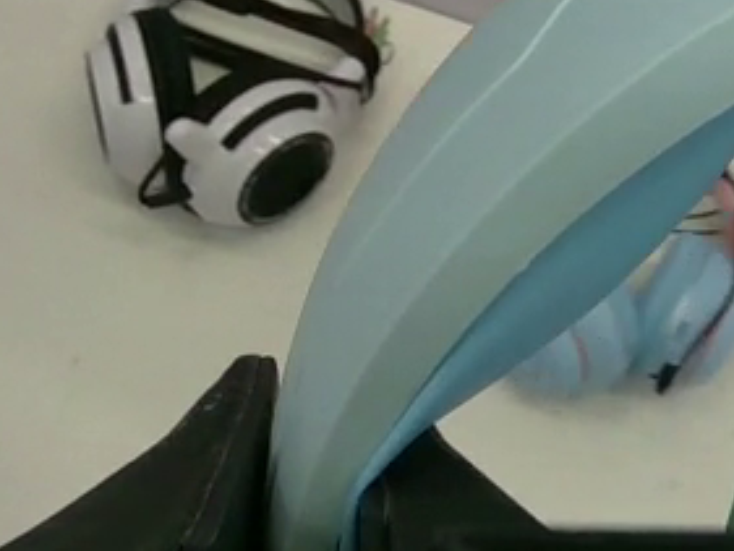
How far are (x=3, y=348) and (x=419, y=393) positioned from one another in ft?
1.707

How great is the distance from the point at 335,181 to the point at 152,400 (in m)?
0.172

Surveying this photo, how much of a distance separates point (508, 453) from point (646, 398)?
0.290ft

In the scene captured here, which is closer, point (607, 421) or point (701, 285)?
point (701, 285)

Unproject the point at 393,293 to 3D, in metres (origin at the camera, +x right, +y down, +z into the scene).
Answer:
(0.002, 0.002, 0.088)

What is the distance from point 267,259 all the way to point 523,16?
516mm

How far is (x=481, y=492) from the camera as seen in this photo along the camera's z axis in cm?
9.2

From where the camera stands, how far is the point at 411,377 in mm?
88

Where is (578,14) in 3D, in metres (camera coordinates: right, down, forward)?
(0.017, -0.021, 0.083)

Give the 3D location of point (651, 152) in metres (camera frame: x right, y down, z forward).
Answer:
(0.021, -0.009, 0.076)

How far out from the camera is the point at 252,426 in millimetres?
114

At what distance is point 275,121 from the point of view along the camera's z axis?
1.755ft

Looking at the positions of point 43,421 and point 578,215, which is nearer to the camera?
point 578,215

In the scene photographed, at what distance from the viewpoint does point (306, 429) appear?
96mm

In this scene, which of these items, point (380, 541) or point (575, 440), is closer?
point (380, 541)

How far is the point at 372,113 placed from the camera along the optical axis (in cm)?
64.6

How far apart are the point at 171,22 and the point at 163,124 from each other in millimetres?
63

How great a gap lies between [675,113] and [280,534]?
0.053m

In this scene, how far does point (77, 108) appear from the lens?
631 millimetres

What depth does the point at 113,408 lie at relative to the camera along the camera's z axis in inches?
21.92

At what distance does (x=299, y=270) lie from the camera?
598 millimetres

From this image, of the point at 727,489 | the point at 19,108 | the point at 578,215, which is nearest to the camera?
the point at 578,215

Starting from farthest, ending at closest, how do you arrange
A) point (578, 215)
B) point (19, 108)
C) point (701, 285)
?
point (19, 108)
point (701, 285)
point (578, 215)
